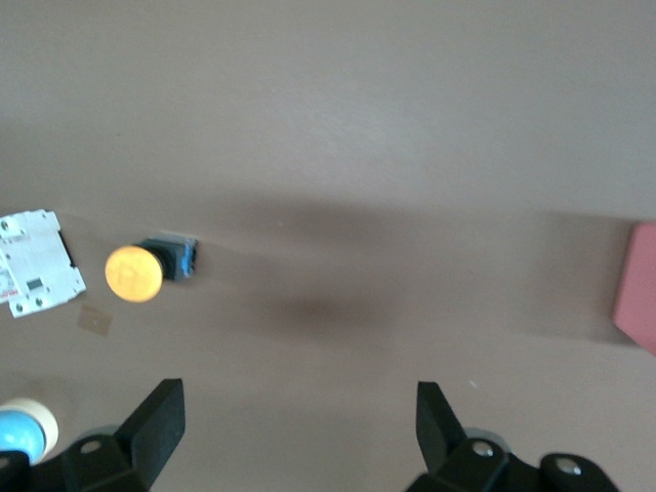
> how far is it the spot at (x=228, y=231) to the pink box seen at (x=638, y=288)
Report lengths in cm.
35.2 centimeters
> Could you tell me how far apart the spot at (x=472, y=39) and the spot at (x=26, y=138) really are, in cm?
37.5 centimeters
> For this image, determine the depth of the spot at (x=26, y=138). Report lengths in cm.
33.0 centimeters
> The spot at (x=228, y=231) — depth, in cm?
34.2 centimeters
